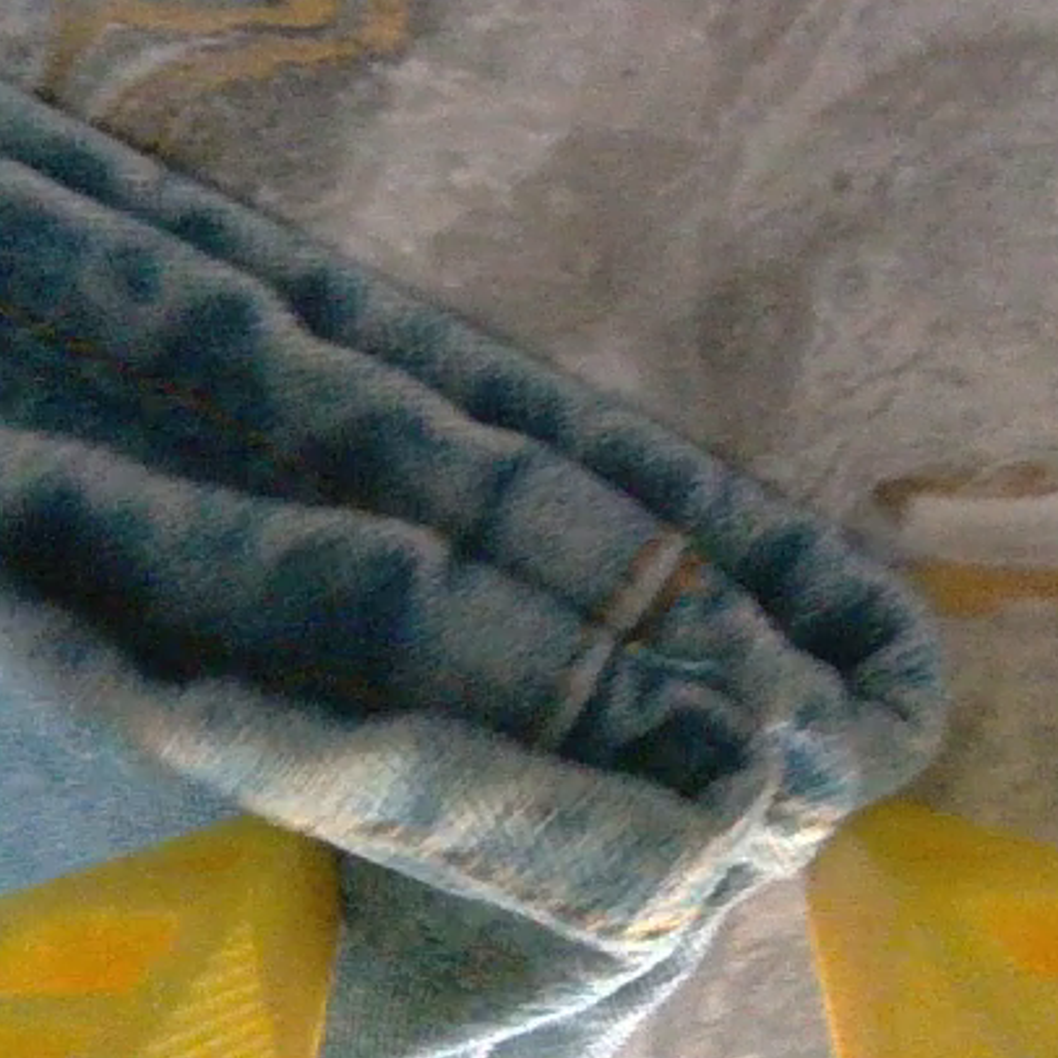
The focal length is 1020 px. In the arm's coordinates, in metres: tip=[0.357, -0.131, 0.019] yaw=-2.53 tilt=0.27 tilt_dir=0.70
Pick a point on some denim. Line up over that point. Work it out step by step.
Denim: pixel (342, 566)
Where the gripper would land: (570, 847)
Gap right in the image ≈ -0.014 m
Gap up in the image ≈ 0.033 m
Image right, in the arm's axes = (cos(yaw), sin(yaw)) = (cos(-2.53), sin(-2.53)) = (-0.819, -0.574)
Image up, in the arm's axes = (-sin(yaw), cos(yaw)) = (0.574, -0.819)
Move = gap right * image right + gap up * image up = -0.014 * (-0.819, -0.574) + 0.033 * (0.574, -0.819) = (0.030, -0.019) m
Goal = tip + move = (0.357, -0.131) + (0.030, -0.019) = (0.387, -0.150) m
Length of the move = sqrt(0.030^2 + (-0.019)^2) = 0.036 m
Lined up already (within 0.02 m)? 0.036 >= 0.02, so no
